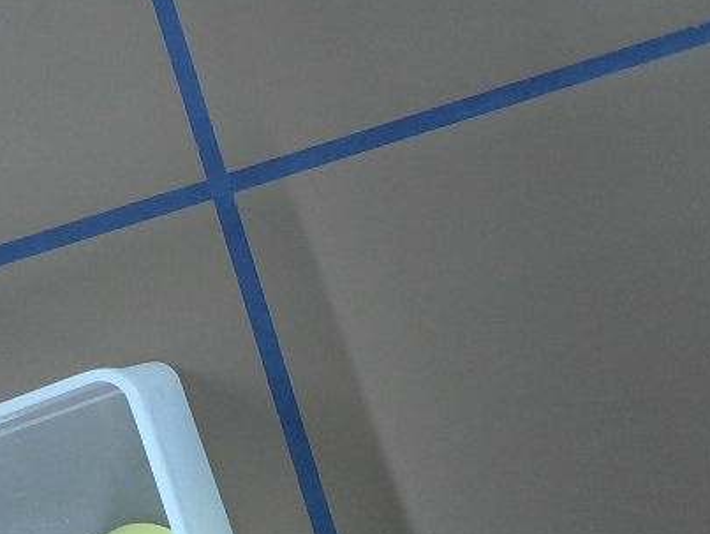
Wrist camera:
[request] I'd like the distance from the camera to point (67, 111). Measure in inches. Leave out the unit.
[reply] 15
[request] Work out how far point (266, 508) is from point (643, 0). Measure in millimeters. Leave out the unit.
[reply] 294
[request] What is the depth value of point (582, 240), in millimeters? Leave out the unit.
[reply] 387
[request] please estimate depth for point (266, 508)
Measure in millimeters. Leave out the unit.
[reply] 386
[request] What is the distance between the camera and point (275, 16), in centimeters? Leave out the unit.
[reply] 38
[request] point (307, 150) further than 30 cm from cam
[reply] Yes.
